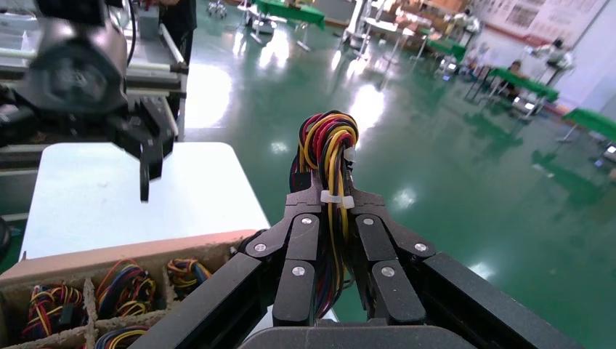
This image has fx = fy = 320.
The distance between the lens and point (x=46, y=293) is 0.37m.
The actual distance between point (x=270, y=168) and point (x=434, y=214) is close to 1.30m.
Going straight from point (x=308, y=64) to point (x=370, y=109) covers 1.30m.
